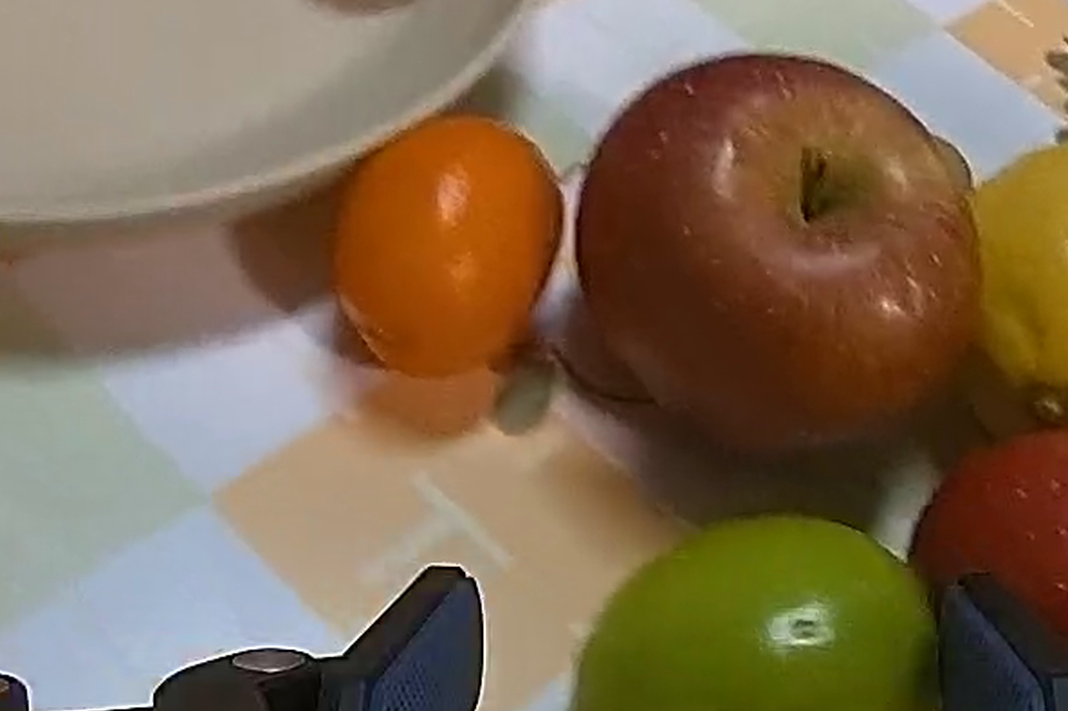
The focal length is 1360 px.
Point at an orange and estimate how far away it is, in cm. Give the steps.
Position in the image: (442, 242)
Opposite edges: (419, 379), (472, 115)
Apparent span = sqrt((472 - 419)**2 + (379 - 115)**2) = 269 px
Physical span ~ 4.3 cm
Distance from the camera = focal length * physical span / apparent span = 1360 * 4.3 / 269 = 21.7 cm
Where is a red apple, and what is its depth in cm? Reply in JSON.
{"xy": [776, 242], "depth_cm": 19.4}
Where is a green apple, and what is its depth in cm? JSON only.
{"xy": [762, 679], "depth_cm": 15.6}
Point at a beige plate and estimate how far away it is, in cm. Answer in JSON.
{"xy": [85, 141], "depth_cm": 22.4}
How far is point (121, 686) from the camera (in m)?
0.17
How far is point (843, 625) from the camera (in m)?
0.16
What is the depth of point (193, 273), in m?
0.22
